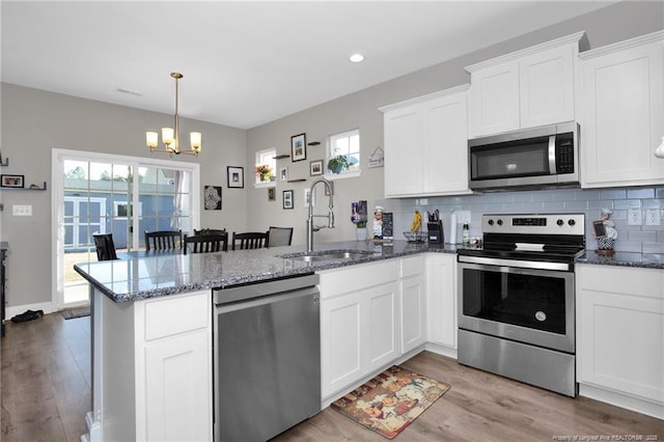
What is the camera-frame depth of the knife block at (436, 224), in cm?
317.2
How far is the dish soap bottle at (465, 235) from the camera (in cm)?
315.2
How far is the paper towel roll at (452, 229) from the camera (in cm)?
317.4
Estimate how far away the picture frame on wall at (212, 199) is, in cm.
557.4
